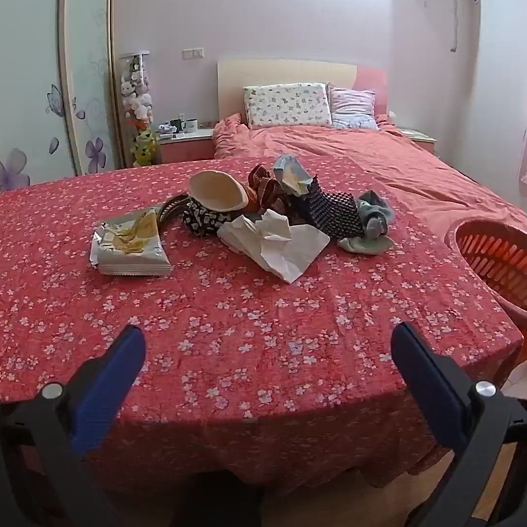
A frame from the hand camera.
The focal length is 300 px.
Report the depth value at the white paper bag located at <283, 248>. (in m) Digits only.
0.327
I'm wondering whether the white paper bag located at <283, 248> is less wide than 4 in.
yes
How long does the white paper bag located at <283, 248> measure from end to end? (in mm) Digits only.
96
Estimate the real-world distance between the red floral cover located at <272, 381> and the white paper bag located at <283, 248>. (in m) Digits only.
0.154
